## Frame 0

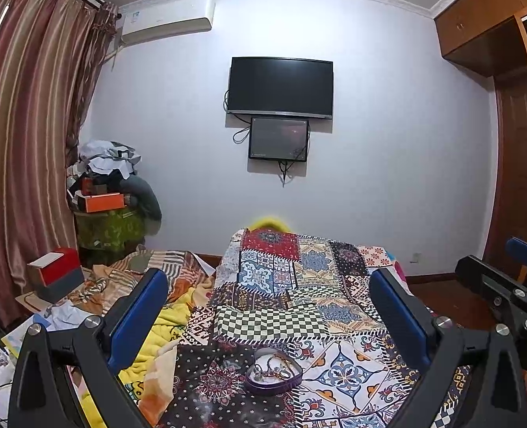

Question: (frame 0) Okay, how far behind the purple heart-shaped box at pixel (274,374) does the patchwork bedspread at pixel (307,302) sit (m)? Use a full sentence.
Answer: Measured from the camera, the patchwork bedspread at pixel (307,302) sits behind the purple heart-shaped box at pixel (274,374) by 0.31 m.

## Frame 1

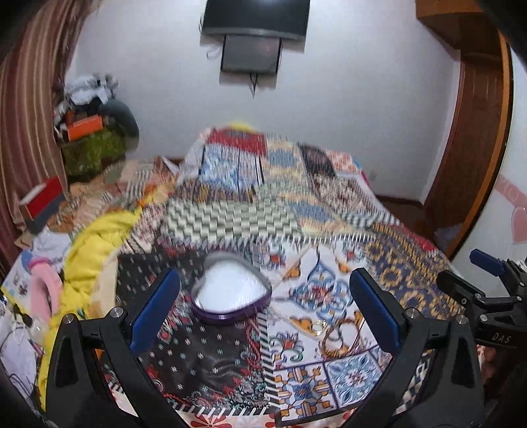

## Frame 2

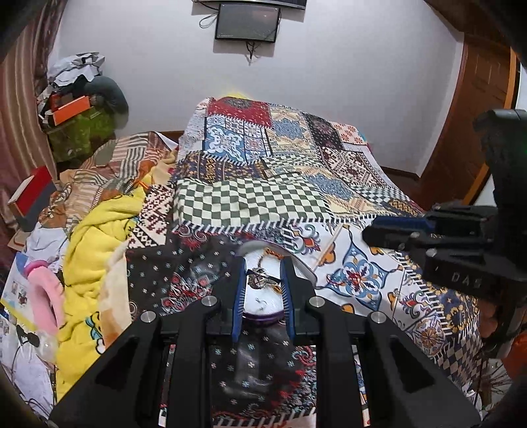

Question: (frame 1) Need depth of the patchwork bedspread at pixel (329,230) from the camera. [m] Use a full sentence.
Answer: The distance from the camera to the patchwork bedspread at pixel (329,230) is 0.38 m.

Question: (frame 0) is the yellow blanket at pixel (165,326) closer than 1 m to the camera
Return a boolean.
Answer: true

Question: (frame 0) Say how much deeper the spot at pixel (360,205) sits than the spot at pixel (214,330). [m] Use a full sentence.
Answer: Behind the spot at pixel (214,330), at a greater camera distance, sits the spot at pixel (360,205), by 1.21 m.

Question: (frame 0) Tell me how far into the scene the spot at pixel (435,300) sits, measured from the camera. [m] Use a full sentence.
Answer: The range from the camera to the spot at pixel (435,300) is 1.52 m.

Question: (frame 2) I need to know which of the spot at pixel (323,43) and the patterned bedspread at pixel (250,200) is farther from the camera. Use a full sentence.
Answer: Between the spot at pixel (323,43) and the patterned bedspread at pixel (250,200), the object deeper in the scene is the spot at pixel (323,43).

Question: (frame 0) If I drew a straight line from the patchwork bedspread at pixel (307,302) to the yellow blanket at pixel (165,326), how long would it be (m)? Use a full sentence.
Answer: From the patchwork bedspread at pixel (307,302) to the yellow blanket at pixel (165,326) it is 0.41 m.

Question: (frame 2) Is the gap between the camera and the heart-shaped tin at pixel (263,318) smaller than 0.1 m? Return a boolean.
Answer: false

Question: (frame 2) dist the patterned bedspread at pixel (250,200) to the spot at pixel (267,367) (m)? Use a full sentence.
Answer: The segment joining the patterned bedspread at pixel (250,200) and the spot at pixel (267,367) has a length of 0.25 m.

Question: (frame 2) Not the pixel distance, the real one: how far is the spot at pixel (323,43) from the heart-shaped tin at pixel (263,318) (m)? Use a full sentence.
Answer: As the crow flies, the spot at pixel (323,43) to the heart-shaped tin at pixel (263,318) is 1.62 m.

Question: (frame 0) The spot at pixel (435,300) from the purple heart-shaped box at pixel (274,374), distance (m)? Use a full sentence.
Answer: The distance of the spot at pixel (435,300) from the purple heart-shaped box at pixel (274,374) is about 1.86 m.

